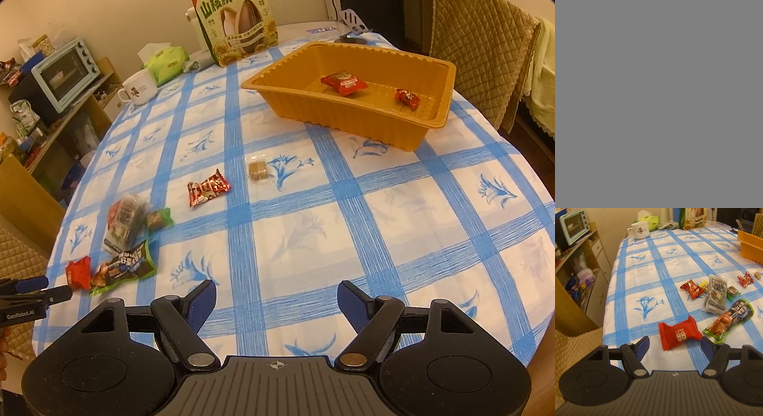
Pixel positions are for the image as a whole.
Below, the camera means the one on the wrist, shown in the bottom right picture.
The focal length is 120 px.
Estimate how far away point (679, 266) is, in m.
0.324
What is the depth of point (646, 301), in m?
0.249
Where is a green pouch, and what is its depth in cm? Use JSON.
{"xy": [731, 321], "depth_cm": 18.4}
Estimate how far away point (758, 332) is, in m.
0.191
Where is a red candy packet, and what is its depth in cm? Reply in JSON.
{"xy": [678, 334], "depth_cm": 17.7}
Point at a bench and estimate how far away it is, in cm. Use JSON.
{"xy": [646, 275], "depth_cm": 30.7}
